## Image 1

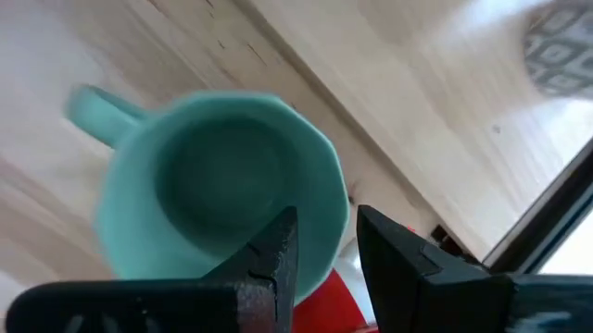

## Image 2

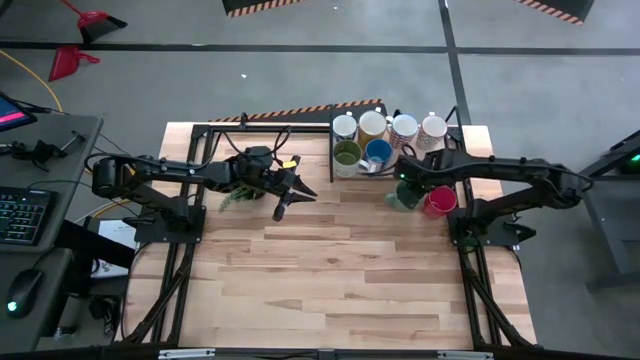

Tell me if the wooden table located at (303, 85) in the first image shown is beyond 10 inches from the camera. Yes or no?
no

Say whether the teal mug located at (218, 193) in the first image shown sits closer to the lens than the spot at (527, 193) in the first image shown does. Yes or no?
yes

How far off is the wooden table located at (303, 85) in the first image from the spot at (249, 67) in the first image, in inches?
1.5 inches

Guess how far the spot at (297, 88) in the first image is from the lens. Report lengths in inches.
8.0 inches

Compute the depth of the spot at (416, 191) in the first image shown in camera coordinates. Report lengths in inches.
7.4 inches

